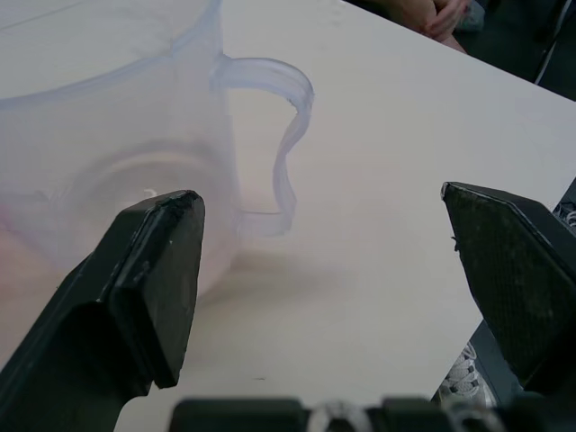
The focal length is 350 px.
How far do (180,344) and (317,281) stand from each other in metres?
0.10

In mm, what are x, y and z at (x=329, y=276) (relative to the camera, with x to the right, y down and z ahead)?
(19, 29, 164)

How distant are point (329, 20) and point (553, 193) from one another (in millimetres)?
209

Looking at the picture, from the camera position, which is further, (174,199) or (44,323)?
(174,199)

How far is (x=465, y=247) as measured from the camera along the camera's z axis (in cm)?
8.8

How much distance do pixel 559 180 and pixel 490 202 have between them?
0.18 m

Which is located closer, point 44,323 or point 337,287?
point 44,323

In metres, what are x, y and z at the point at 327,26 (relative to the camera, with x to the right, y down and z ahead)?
(0.031, -0.152, 0.284)

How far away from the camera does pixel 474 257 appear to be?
83mm

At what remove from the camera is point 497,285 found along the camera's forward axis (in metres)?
0.07

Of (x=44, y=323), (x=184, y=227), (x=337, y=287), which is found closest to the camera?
(x=44, y=323)

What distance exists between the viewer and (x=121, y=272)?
5.7 cm

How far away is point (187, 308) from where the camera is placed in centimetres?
7.8

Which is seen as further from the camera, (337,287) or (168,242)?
(337,287)

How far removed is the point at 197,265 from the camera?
9.0 cm

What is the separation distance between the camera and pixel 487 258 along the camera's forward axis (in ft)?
0.25

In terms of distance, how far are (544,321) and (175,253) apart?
0.07m

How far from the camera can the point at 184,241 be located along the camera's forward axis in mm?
78

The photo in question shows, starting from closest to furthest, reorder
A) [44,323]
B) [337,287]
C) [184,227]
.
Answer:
[44,323] → [184,227] → [337,287]

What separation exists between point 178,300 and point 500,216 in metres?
0.07

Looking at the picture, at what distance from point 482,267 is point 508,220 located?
0.049ft

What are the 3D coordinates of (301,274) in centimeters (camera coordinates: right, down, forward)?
(0.6, 2.8, 16.4)

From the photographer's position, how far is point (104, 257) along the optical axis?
60 mm
